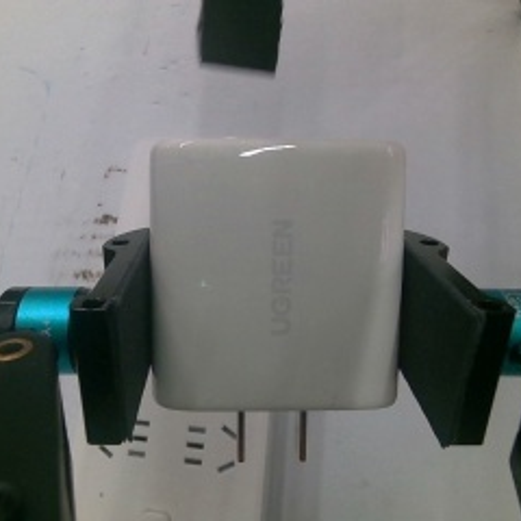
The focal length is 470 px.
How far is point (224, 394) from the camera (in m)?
0.10
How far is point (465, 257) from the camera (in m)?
0.24
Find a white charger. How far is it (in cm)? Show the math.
Position in the image: (276, 211)
Edge pixels: (276, 142), (276, 409)
Span in pixels = 409 − 142 = 267 px
Physical span ≈ 5.3 cm
Distance from the camera = focal length × physical span / span in pixels = 470 × 5.3 / 267 = 9.3 cm
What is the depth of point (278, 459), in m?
0.22
